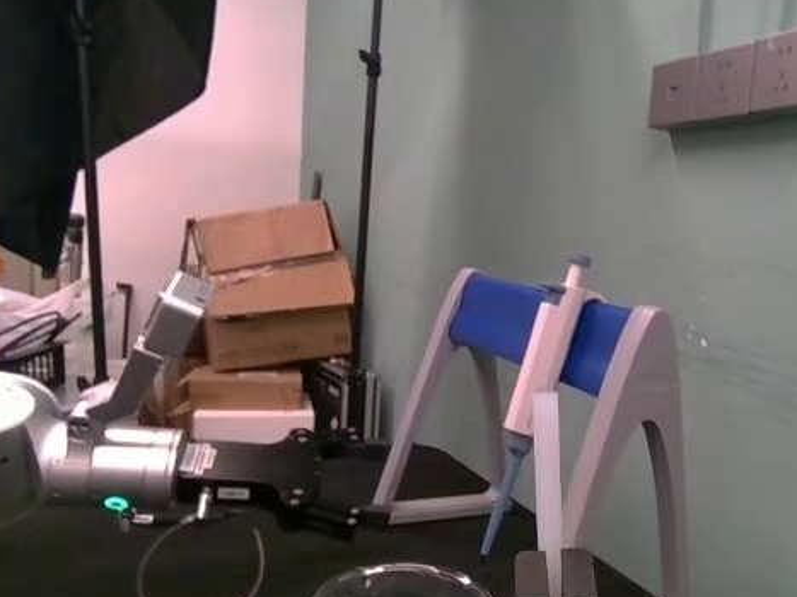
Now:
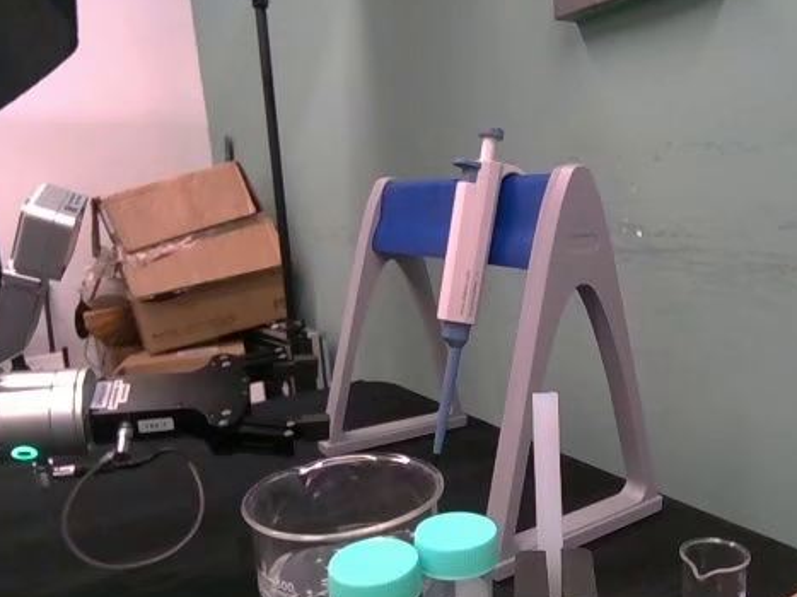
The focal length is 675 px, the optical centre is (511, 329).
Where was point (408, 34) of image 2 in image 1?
[505, 113]
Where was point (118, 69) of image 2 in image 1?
[229, 99]
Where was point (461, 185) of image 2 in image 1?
[545, 305]
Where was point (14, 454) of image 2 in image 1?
[107, 503]
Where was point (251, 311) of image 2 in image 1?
[314, 343]
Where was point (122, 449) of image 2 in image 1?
[202, 515]
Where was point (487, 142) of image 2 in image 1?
[574, 268]
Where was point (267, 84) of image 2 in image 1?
[367, 145]
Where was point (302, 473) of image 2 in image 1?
[365, 574]
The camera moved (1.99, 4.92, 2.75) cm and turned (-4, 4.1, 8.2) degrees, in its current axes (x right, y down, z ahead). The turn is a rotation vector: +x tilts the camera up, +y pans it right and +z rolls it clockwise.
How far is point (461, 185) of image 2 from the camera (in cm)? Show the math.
In image 1: (545, 305)
Lens distortion: small
Without the rotation = (545, 305) rotated by (4, -4.1, -8.2) degrees = (490, 257)
Shift in y = 257 - 185 = 72 px
Pixels from centre = 257 - 329 = -72 px
Depth = (focal length · move down - pixels from centre · move ahead) / shift = (675 · 4.92 - (-72) · 2.75) / 72 = (3321 - (-198)) / 72 = 3519 / 72 = 48.9 cm
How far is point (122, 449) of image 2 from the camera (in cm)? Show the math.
In image 1: (202, 515)
Lens distortion: small
Without the rotation = (202, 515) rotated by (4, -4.1, -8.2) degrees = (176, 517)
Shift in y = 517 - 449 = 68 px
Pixels from centre = 517 - 329 = 188 px
Depth = (focal length · move down - pixels from centre · move ahead) / shift = (675 · 4.92 - 188 · 2.75) / 68 = (3321 - 517) / 68 = 2804 / 68 = 41.2 cm
